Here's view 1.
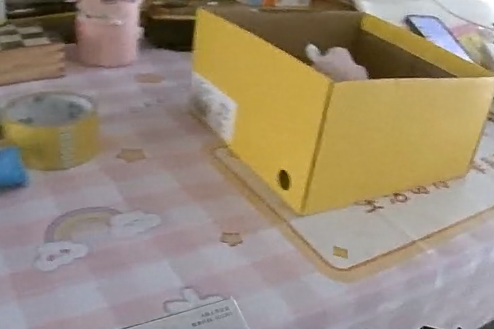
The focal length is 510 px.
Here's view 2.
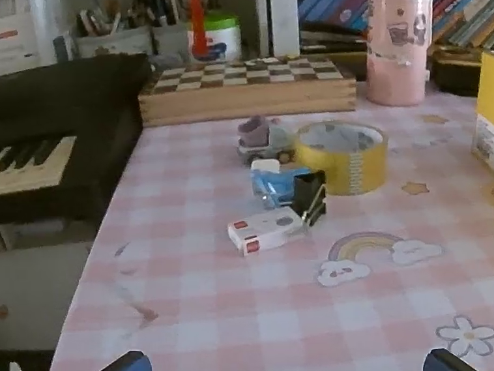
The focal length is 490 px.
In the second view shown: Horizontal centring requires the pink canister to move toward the left.
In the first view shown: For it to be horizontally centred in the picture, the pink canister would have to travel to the right.
